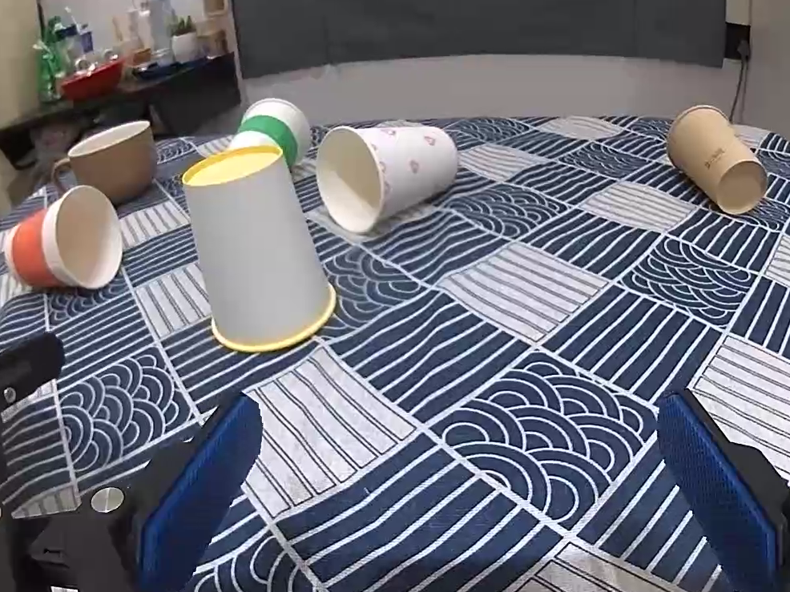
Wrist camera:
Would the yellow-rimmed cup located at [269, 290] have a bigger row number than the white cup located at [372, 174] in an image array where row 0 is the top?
Yes
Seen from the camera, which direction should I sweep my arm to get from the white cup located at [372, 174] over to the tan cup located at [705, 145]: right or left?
Right
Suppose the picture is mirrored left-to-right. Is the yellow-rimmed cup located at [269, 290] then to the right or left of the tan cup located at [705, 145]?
Right
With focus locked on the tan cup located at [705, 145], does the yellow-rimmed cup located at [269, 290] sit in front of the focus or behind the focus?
In front of the focus
